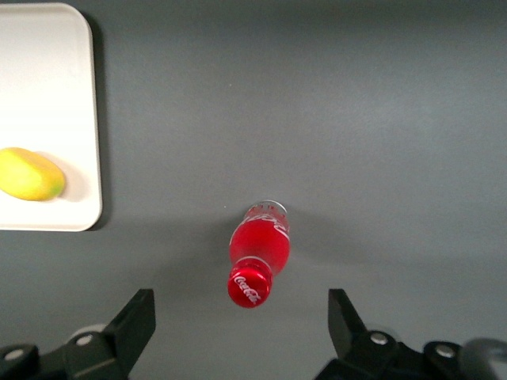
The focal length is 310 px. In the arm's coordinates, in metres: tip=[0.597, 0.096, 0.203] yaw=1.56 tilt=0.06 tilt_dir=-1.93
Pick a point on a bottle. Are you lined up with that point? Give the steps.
Bottle: at (259, 252)
Where the gripper would land: (244, 274)
Offset right in the image ≈ 0.007 m
Offset up in the image ≈ 0.002 m
Image right, in the arm's axes = (cos(yaw), sin(yaw)) = (cos(1.56), sin(1.56)) = (0.011, 1.000)
Image up, in the arm's axes = (-sin(yaw), cos(yaw)) = (-1.000, 0.011)
Move = offset right × image right + offset up × image up = 0.007 × (0.011, 1.000) + 0.002 × (-1.000, 0.011) = (-0.002, 0.007) m
Target = tip + move = (0.597, 0.096) + (-0.002, 0.007) = (0.595, 0.103) m
Length of the move = √((-0.002)² + 0.007²) = 0.007 m
Lined up (within 0.02 m)? 0.007 < 0.02, so yes
